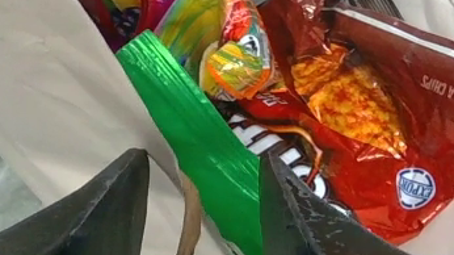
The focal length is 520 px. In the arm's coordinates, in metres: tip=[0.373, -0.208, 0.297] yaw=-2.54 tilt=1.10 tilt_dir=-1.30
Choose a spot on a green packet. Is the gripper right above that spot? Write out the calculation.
Green packet: at (213, 155)
Going straight down, the gripper lands at: (197, 164)
Offset right in the picture ≈ 0.004 m
Offset up in the picture ≈ 0.003 m
Picture right, in the arm's axes = (cos(yaw), sin(yaw)) = (cos(-2.54), sin(-2.54)) = (-0.824, -0.566)
Picture up, in the arm's axes = (-sin(yaw), cos(yaw)) = (0.566, -0.824)
Move = offset right * picture right + offset up * picture up = 0.004 * (-0.824, -0.566) + 0.003 * (0.566, -0.824) = (-0.002, -0.005) m
Goal = tip + move = (0.373, -0.208) + (-0.002, -0.005) = (0.371, -0.213) m
Length of the move = sqrt((-0.002)^2 + (-0.005)^2) = 0.005 m
Lined up (within 0.02 m)? 0.005 < 0.02, so yes
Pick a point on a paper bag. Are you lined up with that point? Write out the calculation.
Paper bag: at (8, 42)
Going straight down, the gripper lands at: (197, 164)
Offset right in the picture ≈ -0.054 m
Offset up in the picture ≈ 0.040 m
Picture right, in the arm's axes = (cos(yaw), sin(yaw)) = (cos(-2.54), sin(-2.54)) = (-0.824, -0.566)
Picture up, in the arm's axes = (-sin(yaw), cos(yaw)) = (0.566, -0.824)
Move = offset right * picture right + offset up * picture up = -0.054 * (-0.824, -0.566) + 0.040 * (0.566, -0.824) = (0.067, -0.002) m
Goal = tip + move = (0.373, -0.208) + (0.067, -0.002) = (0.440, -0.210) m
Length of the move = sqrt(0.067^2 + (-0.002)^2) = 0.067 m
Lined up (within 0.02 m)? 0.067 >= 0.02, so no
